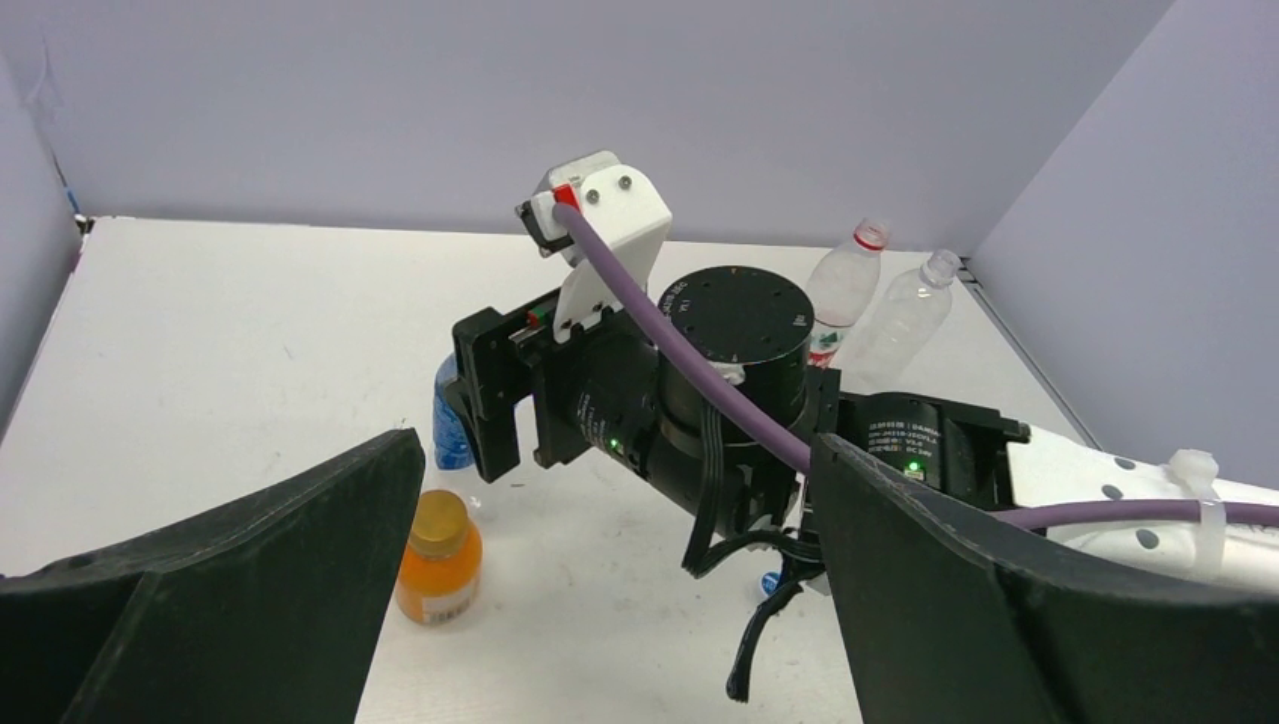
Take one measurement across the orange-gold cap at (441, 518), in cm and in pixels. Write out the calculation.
Actual size: about 4.3 cm
Opposite edges: (432, 557), (449, 492)
Apparent size = sqrt((449 - 432)^2 + (557 - 492)^2) = 67 px
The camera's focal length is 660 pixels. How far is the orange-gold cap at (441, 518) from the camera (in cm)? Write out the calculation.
Depth = focal length * actual size / apparent size = 660 * 4.3 / 67 = 42.4 cm
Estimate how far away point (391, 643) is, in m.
0.476
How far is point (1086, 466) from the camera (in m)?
0.255
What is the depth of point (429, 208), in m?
0.766
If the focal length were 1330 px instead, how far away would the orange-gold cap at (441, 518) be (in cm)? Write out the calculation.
Depth = focal length * actual size / apparent size = 1330 * 4.3 / 67 = 85.4 cm
